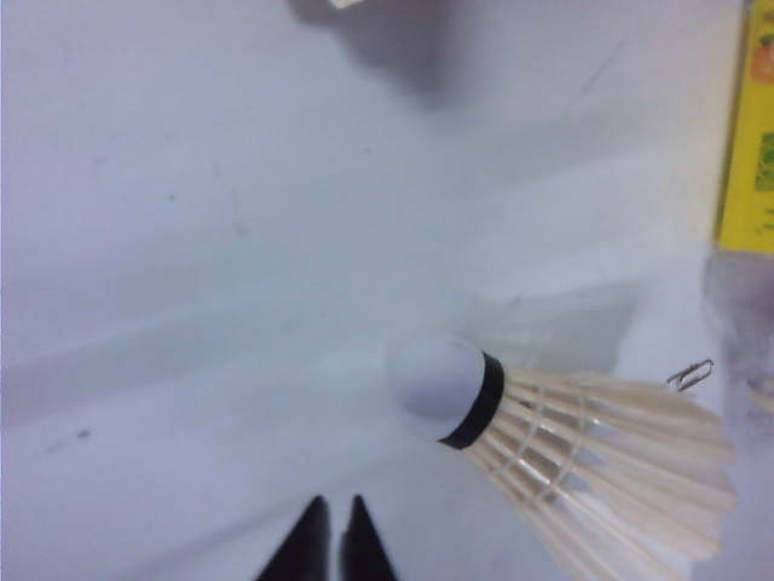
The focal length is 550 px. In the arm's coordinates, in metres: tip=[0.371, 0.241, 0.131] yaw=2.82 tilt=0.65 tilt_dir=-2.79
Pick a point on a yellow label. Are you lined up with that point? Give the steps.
Yellow label: at (745, 229)
Going straight down, the gripper lands at: (259, 407)
Offset right in the picture: about 0.162 m
Offset up in the picture: about 0.045 m
Picture right, in the arm's axes = (cos(yaw), sin(yaw)) = (cos(2.82), sin(2.82)) = (-0.949, 0.316)
Picture up, in the arm's axes = (-sin(yaw), cos(yaw)) = (-0.316, -0.949)
Move = offset right * picture right + offset up * picture up = 0.162 * (-0.949, 0.316) + 0.045 * (-0.316, -0.949) = (-0.168, 0.008) m
Target = tip + move = (0.371, 0.241) + (-0.168, 0.008) = (0.203, 0.249) m
Distance to move = sqrt((-0.168)^2 + 0.008^2) = 0.168 m
Lined up (within 0.02 m)? 0.168 >= 0.02, so no
